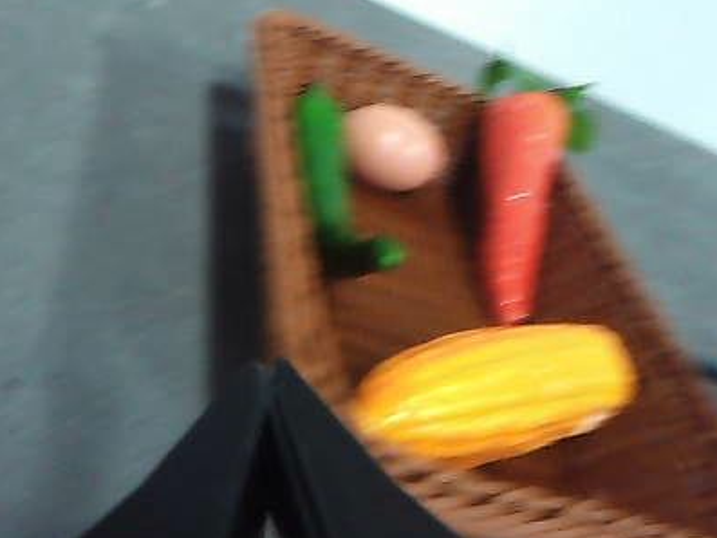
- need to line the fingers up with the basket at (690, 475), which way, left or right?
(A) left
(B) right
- B
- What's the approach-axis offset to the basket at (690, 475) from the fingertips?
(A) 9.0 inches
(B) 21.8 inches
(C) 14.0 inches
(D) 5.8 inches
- D
